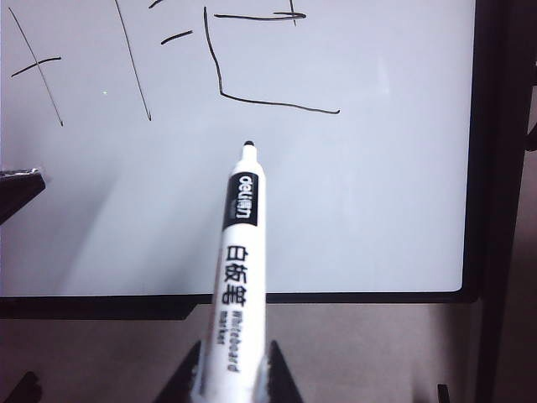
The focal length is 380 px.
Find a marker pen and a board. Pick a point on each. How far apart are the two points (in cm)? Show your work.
Marker pen: at (238, 276), depth ≈ 10.4 cm
Board: at (353, 210), depth ≈ 37.5 cm
Gap across the image ≈ 8.9 cm
Depth gap = 37.5 − 10.4 = 27.1 cm
Straight-line distance = √(gap across the image² + depth gap²) = √(8.9² + 27.1²) = 28.5 cm
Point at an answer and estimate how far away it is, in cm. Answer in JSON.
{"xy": [260, 60], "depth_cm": 31.1}
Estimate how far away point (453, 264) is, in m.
0.390
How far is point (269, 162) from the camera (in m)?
0.361
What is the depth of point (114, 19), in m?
0.314
